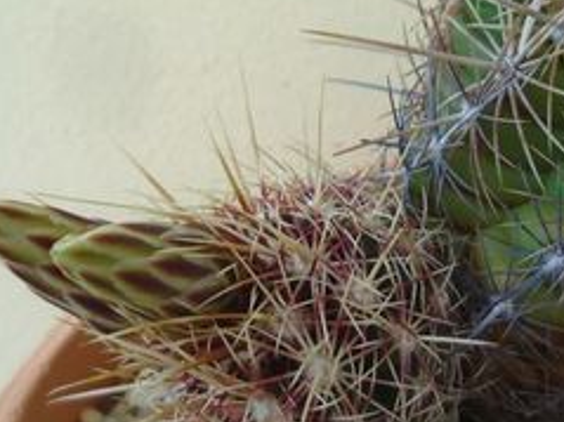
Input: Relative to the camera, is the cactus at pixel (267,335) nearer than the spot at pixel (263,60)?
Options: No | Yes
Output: Yes
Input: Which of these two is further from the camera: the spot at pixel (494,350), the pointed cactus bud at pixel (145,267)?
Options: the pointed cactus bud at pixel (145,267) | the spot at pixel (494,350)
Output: the spot at pixel (494,350)
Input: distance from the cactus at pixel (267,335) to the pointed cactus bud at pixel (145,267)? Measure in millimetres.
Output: 21 millimetres
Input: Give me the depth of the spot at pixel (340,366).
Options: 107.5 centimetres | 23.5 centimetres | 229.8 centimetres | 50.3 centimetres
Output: 23.5 centimetres
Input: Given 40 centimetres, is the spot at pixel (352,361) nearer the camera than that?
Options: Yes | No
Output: Yes
